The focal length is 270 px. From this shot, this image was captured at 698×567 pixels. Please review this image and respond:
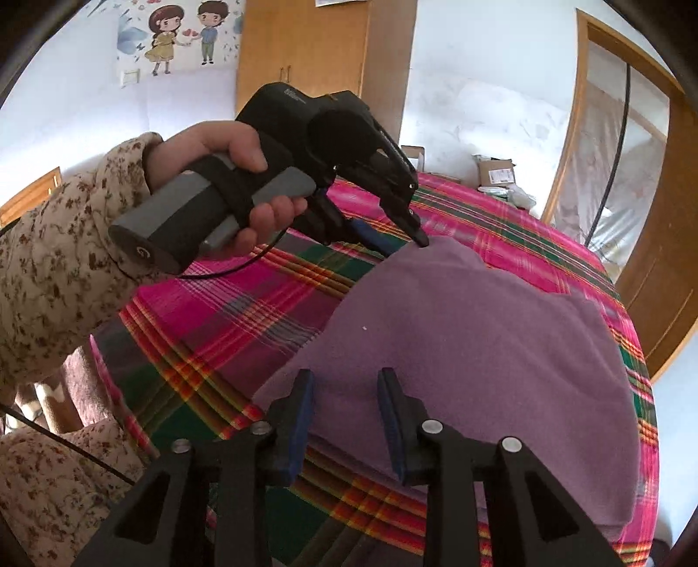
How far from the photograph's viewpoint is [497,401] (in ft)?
0.420

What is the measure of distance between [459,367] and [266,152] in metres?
0.165

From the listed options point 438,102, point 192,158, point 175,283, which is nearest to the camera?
point 192,158

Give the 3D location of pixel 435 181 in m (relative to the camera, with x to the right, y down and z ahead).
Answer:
(0.226, -0.318, 0.608)

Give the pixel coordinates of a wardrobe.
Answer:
[305,57]

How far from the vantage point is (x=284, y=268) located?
0.255 m

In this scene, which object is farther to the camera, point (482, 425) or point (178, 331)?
point (178, 331)

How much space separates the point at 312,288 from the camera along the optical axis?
0.775ft

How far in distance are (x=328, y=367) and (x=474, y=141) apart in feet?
5.116

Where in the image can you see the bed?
(217,314)

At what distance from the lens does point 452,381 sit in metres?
0.137

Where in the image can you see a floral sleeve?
(57,271)

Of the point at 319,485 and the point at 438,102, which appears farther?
the point at 438,102

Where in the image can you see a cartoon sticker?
[183, 34]

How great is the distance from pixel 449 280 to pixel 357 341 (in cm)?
9.2

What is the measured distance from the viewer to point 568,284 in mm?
312

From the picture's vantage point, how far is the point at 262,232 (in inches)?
5.20

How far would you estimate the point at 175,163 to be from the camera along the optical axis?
0.099 metres

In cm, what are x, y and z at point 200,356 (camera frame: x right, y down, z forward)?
(-10.6, 3.7, 17.0)

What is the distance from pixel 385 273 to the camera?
194 mm

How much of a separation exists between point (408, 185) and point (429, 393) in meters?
0.137
